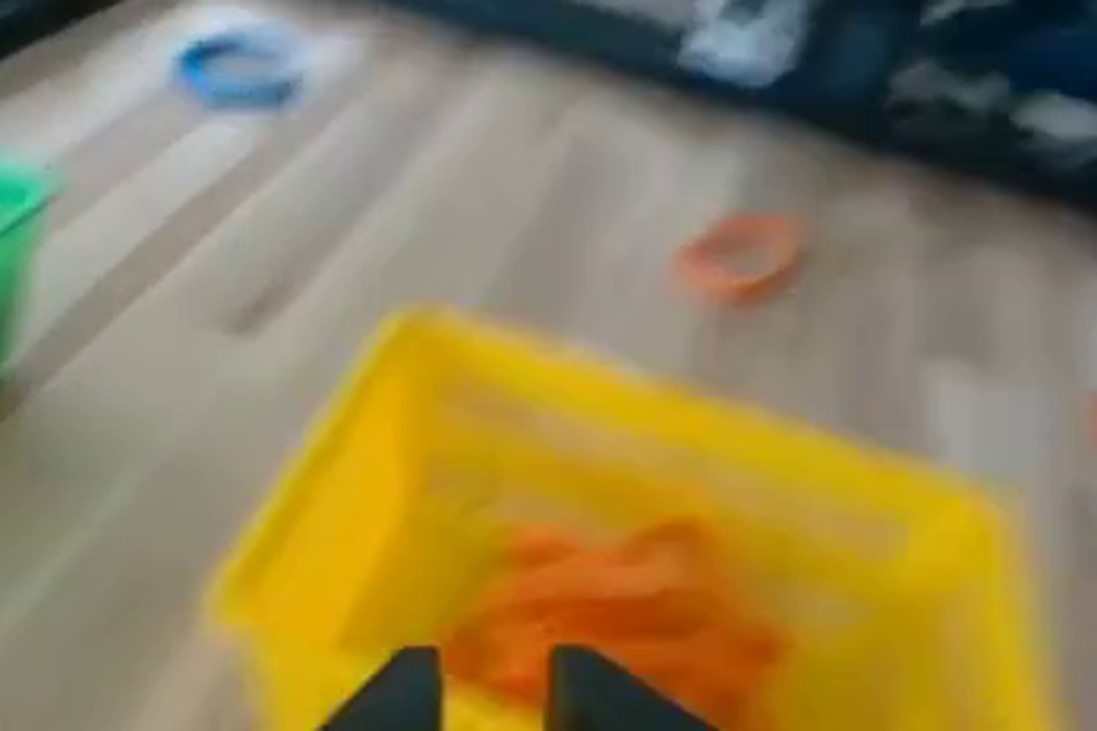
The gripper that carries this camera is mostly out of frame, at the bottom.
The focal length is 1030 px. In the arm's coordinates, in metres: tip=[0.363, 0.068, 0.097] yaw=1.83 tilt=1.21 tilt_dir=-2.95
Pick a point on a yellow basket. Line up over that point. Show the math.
Yellow basket: pixel (483, 433)
Spot straight below the gripper: below the picture
Offset right in the picture ≈ 0.018 m
Offset up in the picture ≈ 0.140 m
Picture right, in the arm's axes = (cos(yaw), sin(yaw)) = (cos(1.83), sin(1.83)) = (-0.256, 0.967)
Picture up, in the arm's axes = (-sin(yaw), cos(yaw)) = (-0.967, -0.256)
Move = offset right × picture right + offset up × picture up = 0.018 × (-0.256, 0.967) + 0.140 × (-0.967, -0.256) = (-0.140, -0.018) m
Target = tip + move = (0.363, 0.068) + (-0.140, -0.018) = (0.223, 0.050) m
Distance to move = √((-0.140)² + (-0.018)²) = 0.141 m
Lined up before moving (within 0.02 m)? 0.141 ≥ 0.02, so no
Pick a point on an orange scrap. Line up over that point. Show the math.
Orange scrap: pixel (632, 600)
Spot straight below the gripper: below the picture
Offset right in the picture ≈ 0.051 m
Offset up in the picture ≈ 0.092 m
Picture right, in the arm's axes = (cos(yaw), sin(yaw)) = (cos(1.83), sin(1.83)) = (-0.256, 0.967)
Picture up, in the arm's axes = (-sin(yaw), cos(yaw)) = (-0.967, -0.256)
Move = offset right × picture right + offset up × picture up = 0.051 × (-0.256, 0.967) + 0.092 × (-0.967, -0.256) = (-0.102, 0.026) m
Target = tip + move = (0.363, 0.068) + (-0.102, 0.026) = (0.261, 0.094) m
Distance to move = √((-0.102)² + 0.026²) = 0.105 m
Lined up before moving (within 0.02 m)? 0.105 ≥ 0.02, so no
